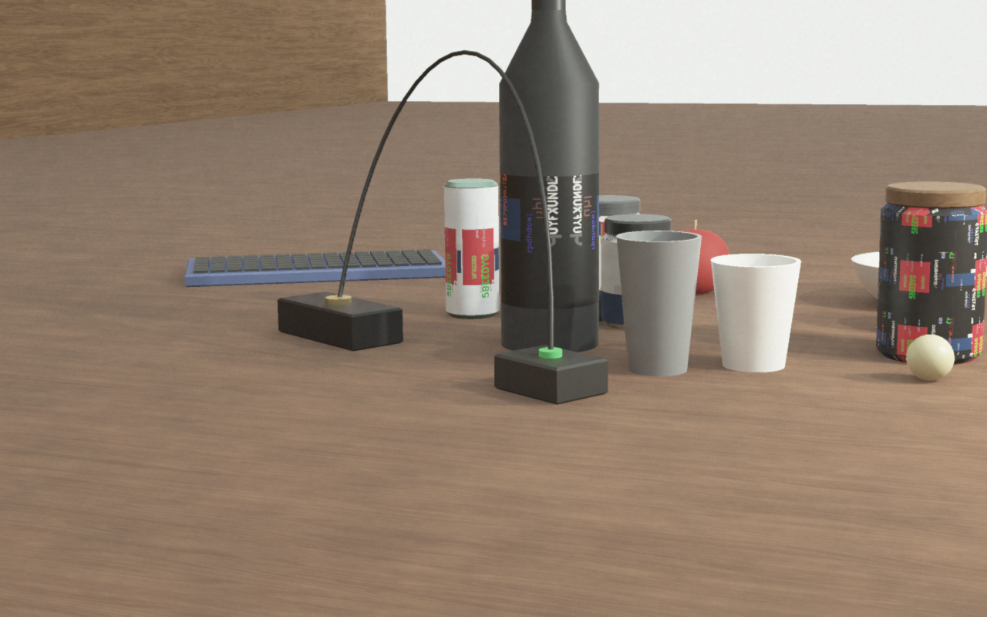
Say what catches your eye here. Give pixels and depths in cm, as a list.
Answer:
- ball (930, 357): 118.5 cm
- jar (932, 268): 124.2 cm

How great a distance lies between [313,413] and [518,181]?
0.302m

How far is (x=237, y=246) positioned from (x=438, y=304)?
1.764 feet

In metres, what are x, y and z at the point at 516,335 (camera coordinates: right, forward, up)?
(0.020, 1.330, -0.023)

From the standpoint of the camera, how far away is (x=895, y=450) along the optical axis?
1.007 metres

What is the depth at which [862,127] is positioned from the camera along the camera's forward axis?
14.273ft

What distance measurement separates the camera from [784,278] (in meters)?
1.223

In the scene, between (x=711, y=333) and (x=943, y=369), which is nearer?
(x=943, y=369)

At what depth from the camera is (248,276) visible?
1.702m

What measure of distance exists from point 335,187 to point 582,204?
5.070ft

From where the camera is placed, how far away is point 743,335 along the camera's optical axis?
4.052 ft

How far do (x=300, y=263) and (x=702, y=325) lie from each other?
20.77 inches

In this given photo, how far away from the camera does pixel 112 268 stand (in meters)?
1.836

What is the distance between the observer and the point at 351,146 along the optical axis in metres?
3.833

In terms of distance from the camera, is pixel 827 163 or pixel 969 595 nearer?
pixel 969 595

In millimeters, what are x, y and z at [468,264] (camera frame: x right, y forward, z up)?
(-24, 1473, 42)

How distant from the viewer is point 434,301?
1589 millimetres

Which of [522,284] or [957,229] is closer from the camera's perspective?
[957,229]
